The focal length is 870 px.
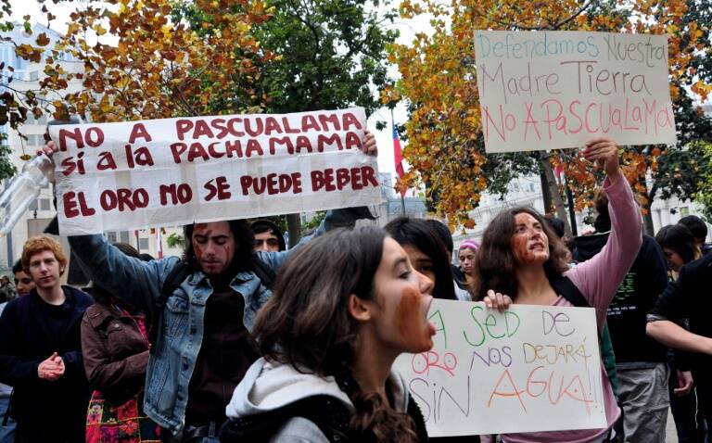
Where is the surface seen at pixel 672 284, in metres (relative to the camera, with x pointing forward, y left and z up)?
(3.99, -1.45, -0.29)

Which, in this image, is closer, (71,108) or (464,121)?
(71,108)

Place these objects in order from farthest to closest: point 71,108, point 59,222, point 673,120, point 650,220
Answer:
point 650,220, point 71,108, point 673,120, point 59,222

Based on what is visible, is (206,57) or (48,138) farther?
(206,57)

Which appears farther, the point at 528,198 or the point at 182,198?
the point at 528,198

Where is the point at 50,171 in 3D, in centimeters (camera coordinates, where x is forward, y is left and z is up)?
(392, 137, 22)

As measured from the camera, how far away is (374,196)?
4105mm

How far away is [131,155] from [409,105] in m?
19.2

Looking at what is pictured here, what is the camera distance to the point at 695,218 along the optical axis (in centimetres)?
693

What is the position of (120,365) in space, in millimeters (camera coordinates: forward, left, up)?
(4668, 1262, -771)

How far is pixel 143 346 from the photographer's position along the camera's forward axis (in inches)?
191

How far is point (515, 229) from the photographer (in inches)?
162

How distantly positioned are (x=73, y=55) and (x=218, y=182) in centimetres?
671

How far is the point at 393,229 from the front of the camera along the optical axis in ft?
12.3

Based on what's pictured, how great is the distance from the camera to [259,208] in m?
4.10

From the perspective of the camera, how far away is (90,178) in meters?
3.95

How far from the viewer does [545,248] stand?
4.04 m

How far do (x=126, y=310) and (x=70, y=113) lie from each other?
3.50 m

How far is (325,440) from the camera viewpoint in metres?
1.86

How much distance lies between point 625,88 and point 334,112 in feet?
5.13

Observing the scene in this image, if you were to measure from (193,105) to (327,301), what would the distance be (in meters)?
15.8

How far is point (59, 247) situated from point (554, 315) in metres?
3.55

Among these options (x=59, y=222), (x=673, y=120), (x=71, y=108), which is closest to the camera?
(x=59, y=222)
